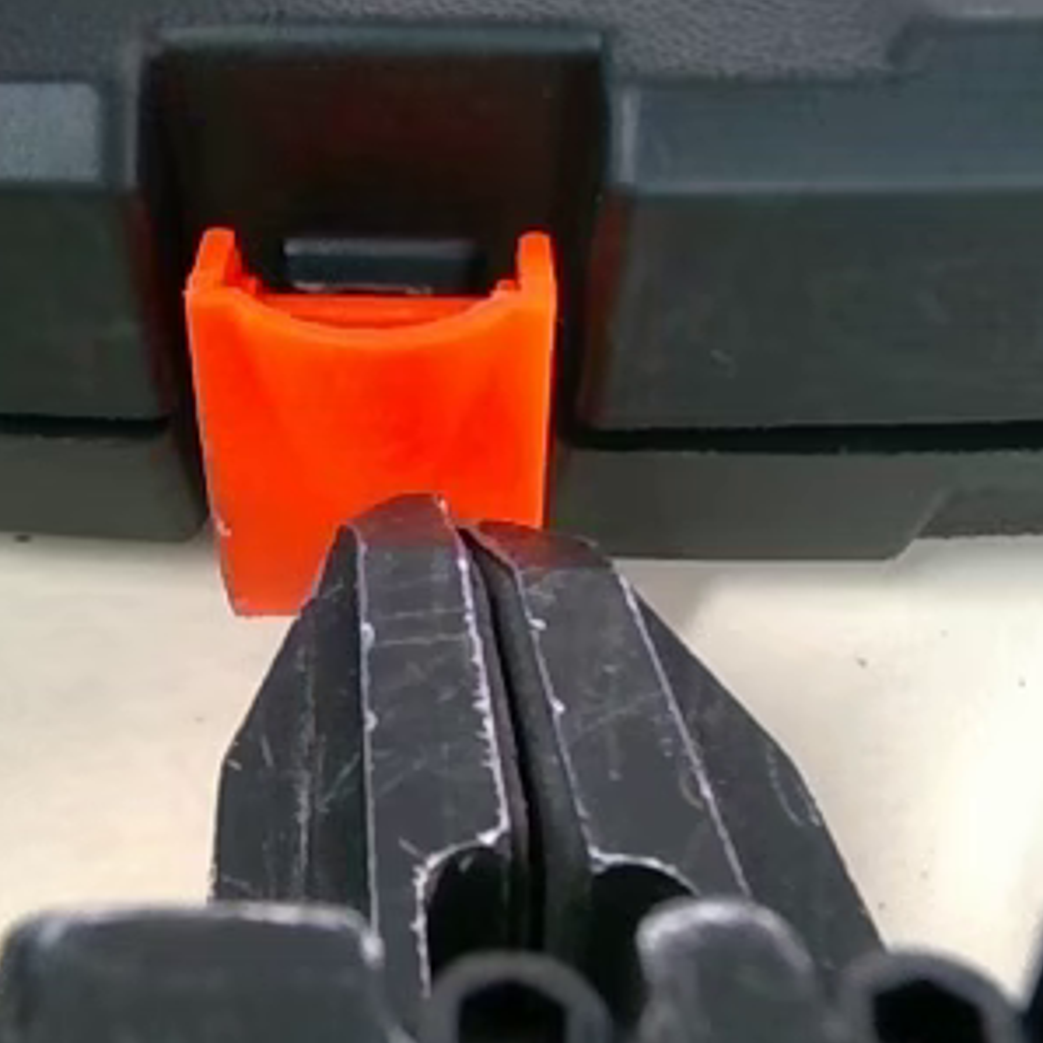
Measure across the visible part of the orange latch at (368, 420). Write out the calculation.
True size ≈ 2.7 cm
Endpoints: (201, 420), (547, 420)
Size in pixels = 547 - 201 = 346 px
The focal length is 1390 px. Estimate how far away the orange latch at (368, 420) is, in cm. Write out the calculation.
Distance = focal length × true size / size in pixels = 1390 × 2.7 / 346 = 10.8 cm
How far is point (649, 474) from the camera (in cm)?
12.1
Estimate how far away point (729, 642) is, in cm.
13.1
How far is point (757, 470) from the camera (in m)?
0.120
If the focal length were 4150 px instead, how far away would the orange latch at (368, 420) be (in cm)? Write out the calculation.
Distance = focal length × true size / size in pixels = 4150 × 2.7 / 346 = 32.4 cm
